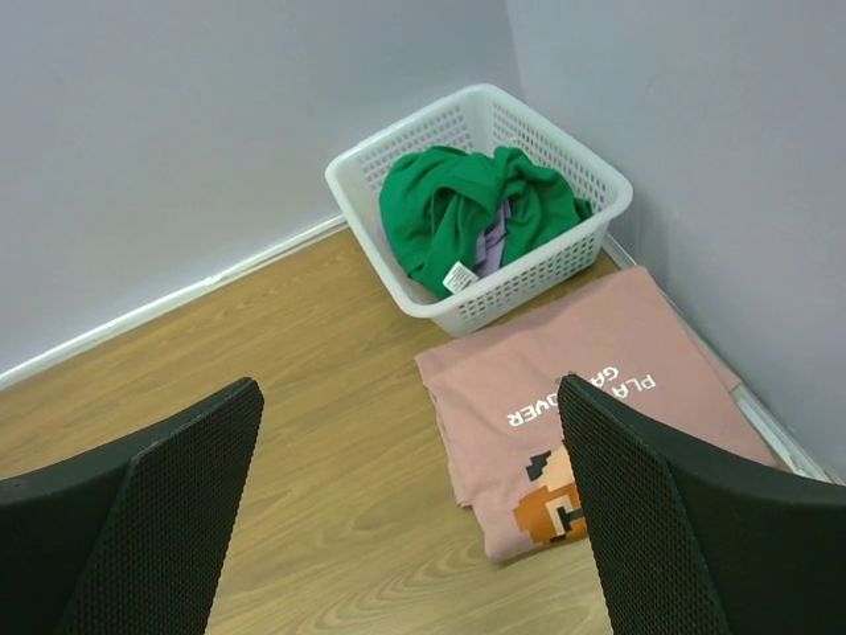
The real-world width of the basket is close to 25.7 centimeters.
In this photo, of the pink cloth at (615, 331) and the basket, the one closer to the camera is the pink cloth.
